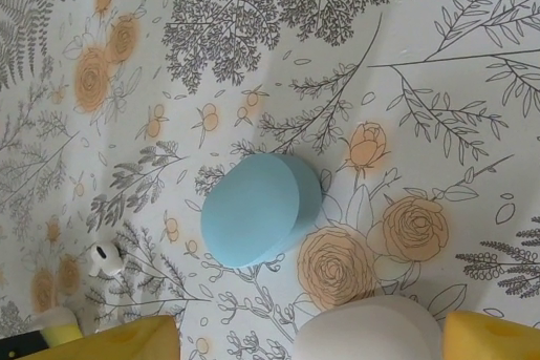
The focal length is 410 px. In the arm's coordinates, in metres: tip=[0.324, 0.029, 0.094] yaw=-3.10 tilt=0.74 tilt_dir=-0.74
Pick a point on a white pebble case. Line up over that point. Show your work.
White pebble case: pixel (366, 357)
Where the gripper would land: (421, 276)
Error right in the picture ≈ -0.012 m
Error up in the picture ≈ -0.026 m
Picture right, in the arm's axes = (cos(yaw), sin(yaw)) = (cos(-3.10), sin(-3.10)) = (-0.999, -0.042)
Picture up, in the arm's axes = (-sin(yaw), cos(yaw)) = (0.042, -0.999)
Move = error right × picture right + error up × picture up = -0.012 × (-0.999, -0.042) + (-0.026) × (0.042, -0.999) = (0.011, 0.026) m
Goal = tip + move = (0.324, 0.029) + (0.011, 0.026) = (0.335, 0.055) m
Distance to move = √(0.011² + 0.026²) = 0.028 m
Lined up to begin with (within 0.02 m)? 0.028 ≥ 0.02, so no
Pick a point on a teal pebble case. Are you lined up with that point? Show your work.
Teal pebble case: pixel (261, 208)
Where the gripper would land: (421, 276)
Error right in the picture ≈ -0.058 m
Error up in the picture ≈ 0.028 m
Picture right, in the arm's axes = (cos(yaw), sin(yaw)) = (cos(-3.10), sin(-3.10)) = (-0.999, -0.042)
Picture up, in the arm's axes = (-sin(yaw), cos(yaw)) = (0.042, -0.999)
Move = error right × picture right + error up × picture up = -0.058 × (-0.999, -0.042) + 0.028 × (0.042, -0.999) = (0.059, -0.026) m
Goal = tip + move = (0.324, 0.029) + (0.059, -0.026) = (0.383, 0.003) m
Distance to move = √(0.059² + (-0.026)²) = 0.064 m
Lined up (within 0.02 m)? 0.064 ≥ 0.02, so no
